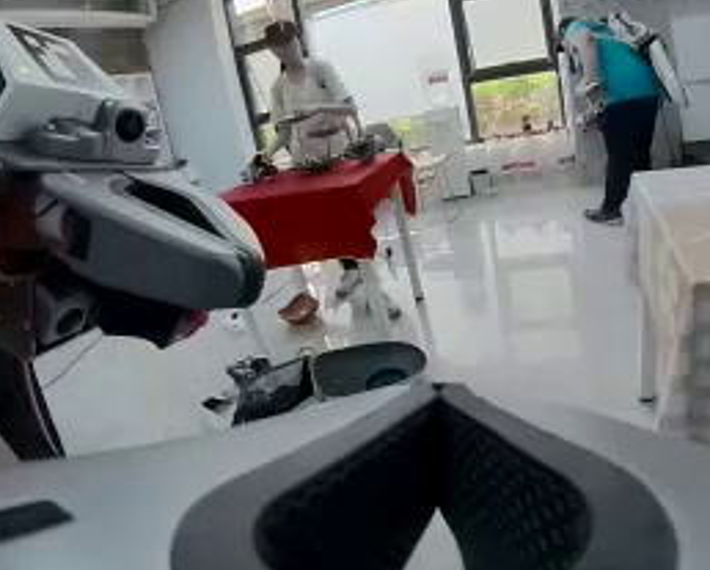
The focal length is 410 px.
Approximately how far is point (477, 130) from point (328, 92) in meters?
2.361

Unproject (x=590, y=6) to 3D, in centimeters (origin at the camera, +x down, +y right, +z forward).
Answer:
(-207.7, 173.6, 234.7)

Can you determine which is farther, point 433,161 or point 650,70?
point 433,161

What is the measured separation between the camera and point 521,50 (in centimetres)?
329.4

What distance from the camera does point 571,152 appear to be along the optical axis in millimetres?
3227

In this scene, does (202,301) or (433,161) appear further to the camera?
(433,161)

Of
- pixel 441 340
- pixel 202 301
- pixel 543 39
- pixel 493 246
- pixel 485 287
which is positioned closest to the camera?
pixel 202 301

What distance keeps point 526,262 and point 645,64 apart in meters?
1.391

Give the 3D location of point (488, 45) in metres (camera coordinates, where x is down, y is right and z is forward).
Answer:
(-2.277, 1.222, 3.392)

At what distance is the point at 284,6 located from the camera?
3.964 m

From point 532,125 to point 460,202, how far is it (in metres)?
1.113

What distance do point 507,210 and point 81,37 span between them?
473.8 cm

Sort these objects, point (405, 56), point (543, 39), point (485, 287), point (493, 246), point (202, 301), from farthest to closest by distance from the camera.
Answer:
point (405, 56) > point (543, 39) > point (493, 246) > point (485, 287) > point (202, 301)

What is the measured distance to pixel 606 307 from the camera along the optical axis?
170.1cm

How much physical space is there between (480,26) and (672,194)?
11.425ft

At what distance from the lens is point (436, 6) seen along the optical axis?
3.382 metres

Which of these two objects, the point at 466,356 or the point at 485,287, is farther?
the point at 485,287

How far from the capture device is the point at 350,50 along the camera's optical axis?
3928 millimetres

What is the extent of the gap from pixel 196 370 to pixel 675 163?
12.038 feet

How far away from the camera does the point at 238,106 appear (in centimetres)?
449.9

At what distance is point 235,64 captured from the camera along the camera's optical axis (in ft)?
14.596

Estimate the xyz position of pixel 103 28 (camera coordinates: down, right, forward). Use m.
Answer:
(-2.671, -3.003, 3.961)

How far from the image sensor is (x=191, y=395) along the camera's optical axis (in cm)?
195.8
